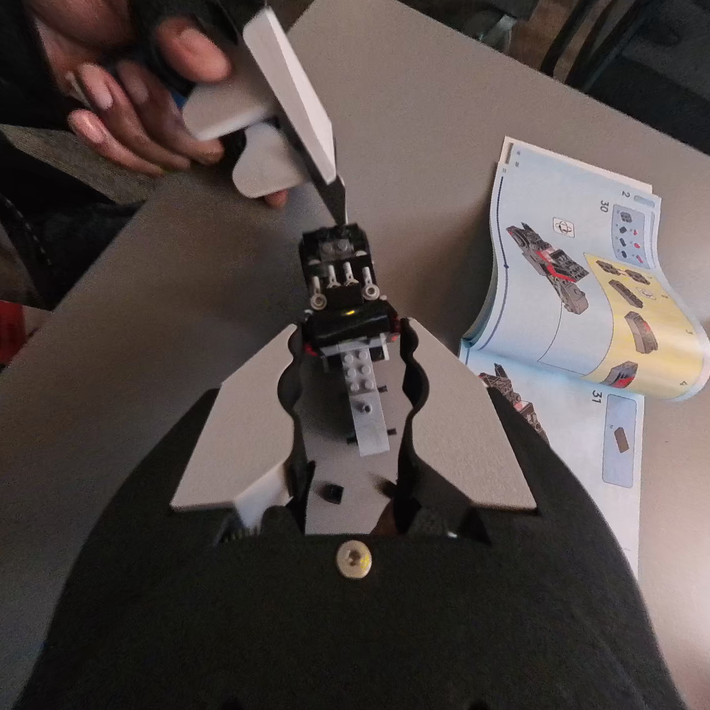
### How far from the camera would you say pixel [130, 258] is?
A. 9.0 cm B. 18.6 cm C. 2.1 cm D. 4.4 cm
B

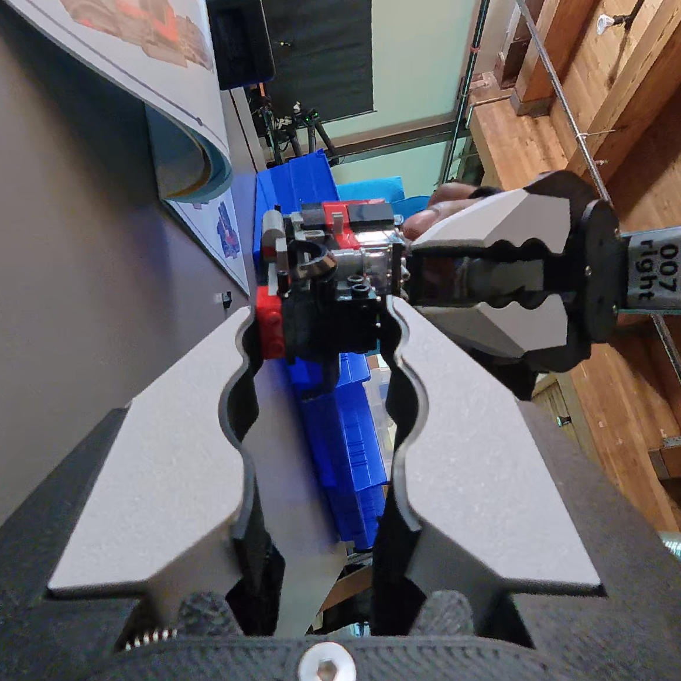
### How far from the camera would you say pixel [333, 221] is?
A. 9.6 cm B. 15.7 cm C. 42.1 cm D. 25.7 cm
B

